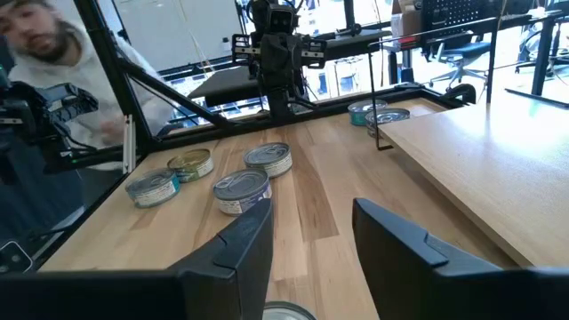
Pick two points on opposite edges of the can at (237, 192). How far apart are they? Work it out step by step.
Real size ~ 8.1 cm
Edge pixels: (217, 203), (268, 178)
Size in pixels = sqrt((268 - 217)**2 + (203 - 178)**2) = 57 px
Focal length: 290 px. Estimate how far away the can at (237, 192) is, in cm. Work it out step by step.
Depth = focal length * real size / size in pixels = 290 * 8.1 / 57 = 41.2 cm
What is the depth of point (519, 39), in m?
2.657
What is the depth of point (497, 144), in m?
0.367
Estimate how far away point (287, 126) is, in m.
0.737
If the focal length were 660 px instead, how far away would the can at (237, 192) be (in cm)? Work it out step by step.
Depth = focal length * real size / size in pixels = 660 * 8.1 / 57 = 93.8 cm
